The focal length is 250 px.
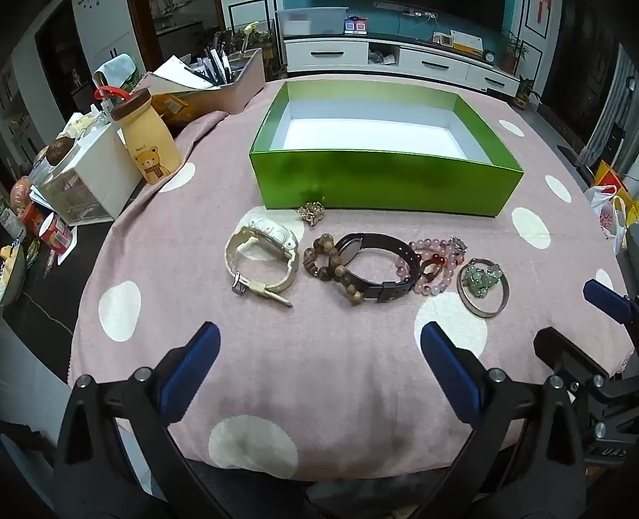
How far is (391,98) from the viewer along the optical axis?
1.021 ft

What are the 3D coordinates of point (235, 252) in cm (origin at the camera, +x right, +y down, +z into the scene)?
(-8.1, -0.1, 22.8)

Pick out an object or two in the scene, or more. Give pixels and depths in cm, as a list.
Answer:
- green box (383,183): 21.7 cm
- TV cabinet (399,60): 133.0 cm

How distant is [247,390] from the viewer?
161 millimetres

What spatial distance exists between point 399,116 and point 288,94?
17.9cm

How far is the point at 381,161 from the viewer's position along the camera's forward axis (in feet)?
0.640

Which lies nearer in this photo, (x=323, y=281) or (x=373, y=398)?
(x=373, y=398)

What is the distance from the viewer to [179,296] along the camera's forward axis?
204mm

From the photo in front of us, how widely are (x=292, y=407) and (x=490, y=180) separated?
269mm

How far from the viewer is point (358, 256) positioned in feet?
0.724

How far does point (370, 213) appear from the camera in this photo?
0.247m

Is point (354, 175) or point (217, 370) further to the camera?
point (354, 175)

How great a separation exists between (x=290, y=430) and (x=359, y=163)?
8.68 inches

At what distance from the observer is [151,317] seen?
0.192m

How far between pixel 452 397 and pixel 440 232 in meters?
0.191

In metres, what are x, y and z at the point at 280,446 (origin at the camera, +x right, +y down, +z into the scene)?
(-0.028, 0.141, 0.137)

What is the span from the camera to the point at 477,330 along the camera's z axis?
0.573 feet
